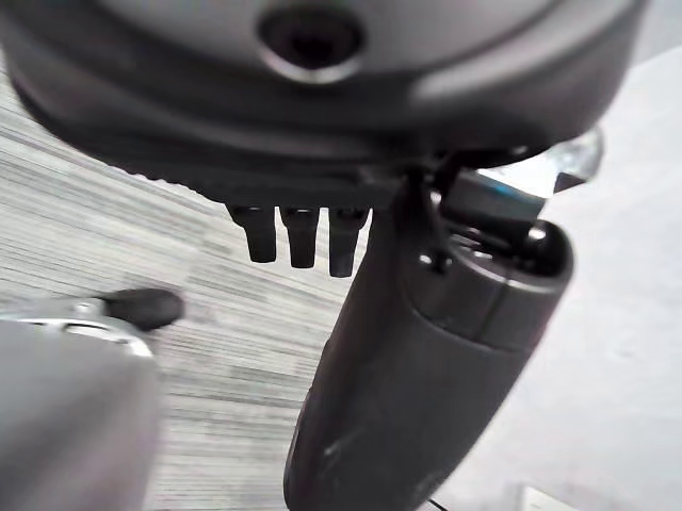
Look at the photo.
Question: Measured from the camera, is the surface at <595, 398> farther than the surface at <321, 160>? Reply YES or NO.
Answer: YES

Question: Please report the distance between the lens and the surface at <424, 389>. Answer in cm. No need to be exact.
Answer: 7 centimeters

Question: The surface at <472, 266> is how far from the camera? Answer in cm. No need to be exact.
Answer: 5 centimeters

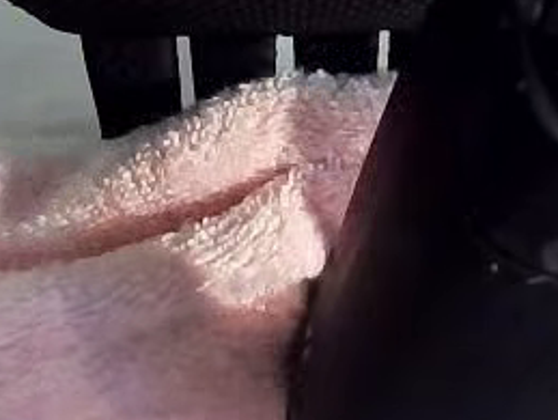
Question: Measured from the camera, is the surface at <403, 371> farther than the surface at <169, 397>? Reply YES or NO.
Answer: NO

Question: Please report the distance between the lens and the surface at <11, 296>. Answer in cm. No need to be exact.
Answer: 9 centimeters

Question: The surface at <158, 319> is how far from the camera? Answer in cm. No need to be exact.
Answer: 9 centimeters

